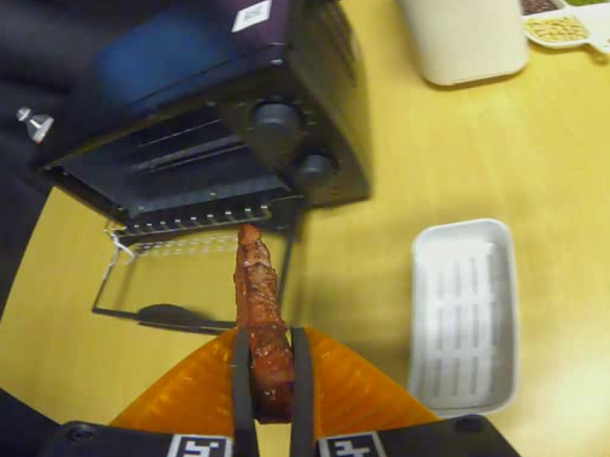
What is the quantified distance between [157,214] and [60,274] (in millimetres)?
281

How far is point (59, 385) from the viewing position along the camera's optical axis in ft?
1.49

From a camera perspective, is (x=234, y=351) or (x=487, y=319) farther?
(x=487, y=319)

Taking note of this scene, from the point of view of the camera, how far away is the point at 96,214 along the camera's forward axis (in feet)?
1.97

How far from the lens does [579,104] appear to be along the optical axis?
29.7cm

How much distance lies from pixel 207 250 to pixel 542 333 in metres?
0.35

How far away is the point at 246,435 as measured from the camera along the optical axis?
0.268 ft

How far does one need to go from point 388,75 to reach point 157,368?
0.47 metres

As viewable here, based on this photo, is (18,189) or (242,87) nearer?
(242,87)

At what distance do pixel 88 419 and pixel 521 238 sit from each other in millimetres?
536

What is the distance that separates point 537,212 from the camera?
0.938 feet

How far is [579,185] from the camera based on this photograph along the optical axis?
0.896 ft

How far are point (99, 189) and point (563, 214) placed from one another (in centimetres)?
49.7

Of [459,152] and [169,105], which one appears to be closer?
[169,105]

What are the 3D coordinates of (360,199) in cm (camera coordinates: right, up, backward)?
(5.4, 3.2, -37.7)

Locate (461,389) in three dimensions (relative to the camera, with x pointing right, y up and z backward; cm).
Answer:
(11.4, -13.6, -24.8)

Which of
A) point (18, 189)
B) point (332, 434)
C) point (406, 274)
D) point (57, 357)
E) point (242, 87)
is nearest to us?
point (332, 434)

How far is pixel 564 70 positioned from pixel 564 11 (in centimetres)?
11.8

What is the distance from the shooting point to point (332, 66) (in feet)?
0.96

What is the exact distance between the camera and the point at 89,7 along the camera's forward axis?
654 mm

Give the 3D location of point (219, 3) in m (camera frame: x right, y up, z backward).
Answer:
(-0.080, 0.250, -0.318)

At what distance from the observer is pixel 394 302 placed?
313 millimetres

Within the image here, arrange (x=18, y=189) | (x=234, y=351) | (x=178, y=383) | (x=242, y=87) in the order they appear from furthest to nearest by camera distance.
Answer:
(x=18, y=189) → (x=242, y=87) → (x=234, y=351) → (x=178, y=383)
